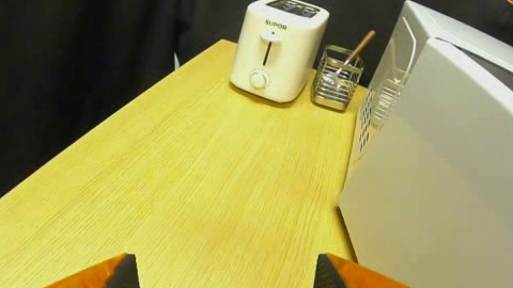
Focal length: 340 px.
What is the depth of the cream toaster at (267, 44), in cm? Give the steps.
True span ≈ 13.0 cm
Edges: (239, 35), (313, 61)
Span in pixels = sqrt((313 - 239)^2 + (61 - 35)^2) = 78 px
Depth = focal length * true span / span in pixels = 340 * 13.0 / 78 = 56.7 cm
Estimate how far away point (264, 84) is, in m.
0.561
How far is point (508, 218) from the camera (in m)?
0.148
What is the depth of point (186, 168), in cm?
40.5
